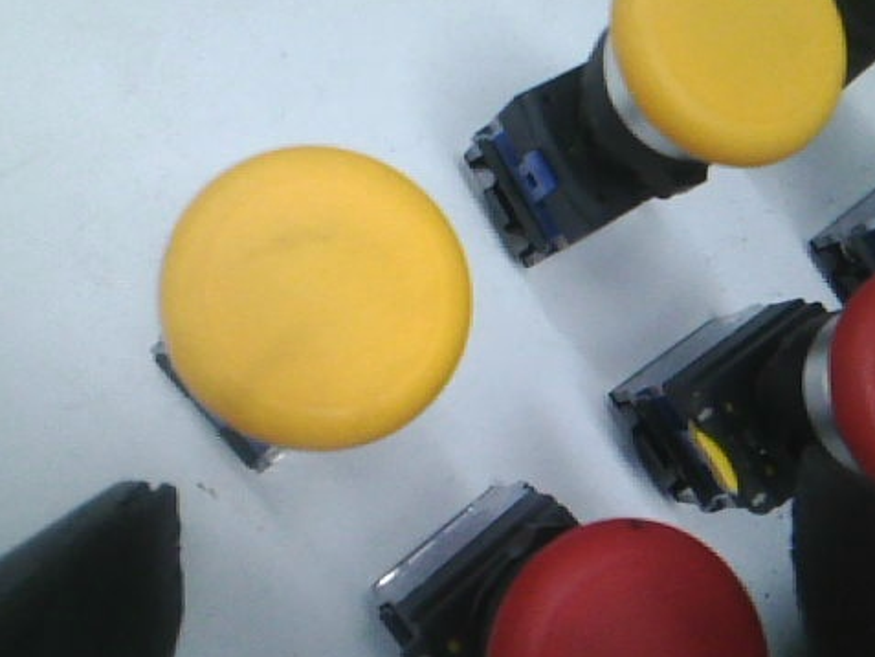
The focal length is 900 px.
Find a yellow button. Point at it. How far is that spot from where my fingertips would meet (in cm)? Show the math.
Where the fingertips would meet: at (483, 591), depth: about 11.6 cm
Yellow button: at (320, 289), depth: about 11.0 cm
Ahead = object depth - fingertip depth = 11.0 - 11.6 = -0.6 cm
Right of the fingertips: about -2.0 cm
Down from the fingertips: about -3.8 cm
Straight-line distance = sqrt(ahead^2 + right^2 + down^2) = sqrt((-0.6)^2 + (-2.0)^2 + (-3.8)^2) = 4.3 cm
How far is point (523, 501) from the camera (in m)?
0.164
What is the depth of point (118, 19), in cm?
18.3
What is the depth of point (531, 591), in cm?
11.5
